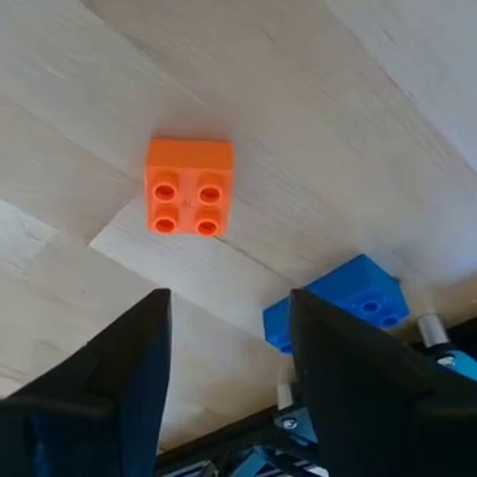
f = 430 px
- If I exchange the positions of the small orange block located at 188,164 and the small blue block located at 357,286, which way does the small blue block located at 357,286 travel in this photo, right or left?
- left
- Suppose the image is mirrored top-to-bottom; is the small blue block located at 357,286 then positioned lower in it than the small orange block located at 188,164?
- no
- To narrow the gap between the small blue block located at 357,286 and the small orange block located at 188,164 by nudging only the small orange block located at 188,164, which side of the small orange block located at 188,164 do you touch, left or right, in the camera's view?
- left
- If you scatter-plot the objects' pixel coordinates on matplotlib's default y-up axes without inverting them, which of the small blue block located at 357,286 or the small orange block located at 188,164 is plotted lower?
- the small orange block
